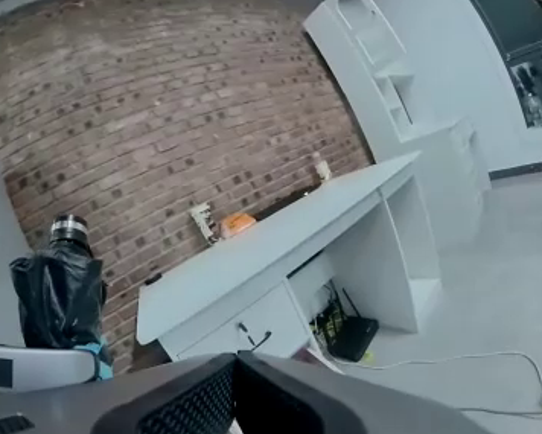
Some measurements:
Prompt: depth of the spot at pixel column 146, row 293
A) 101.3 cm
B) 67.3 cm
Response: B)

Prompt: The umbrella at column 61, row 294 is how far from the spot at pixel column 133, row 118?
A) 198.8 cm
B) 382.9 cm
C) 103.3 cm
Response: C)

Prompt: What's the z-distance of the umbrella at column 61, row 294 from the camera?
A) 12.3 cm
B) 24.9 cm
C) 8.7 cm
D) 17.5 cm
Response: A)

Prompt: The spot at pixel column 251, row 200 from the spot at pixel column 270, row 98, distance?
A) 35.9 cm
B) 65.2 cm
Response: B)

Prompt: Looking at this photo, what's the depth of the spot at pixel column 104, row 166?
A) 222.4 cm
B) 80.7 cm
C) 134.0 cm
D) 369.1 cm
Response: B)

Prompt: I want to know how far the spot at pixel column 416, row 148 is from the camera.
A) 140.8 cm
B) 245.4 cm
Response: A)

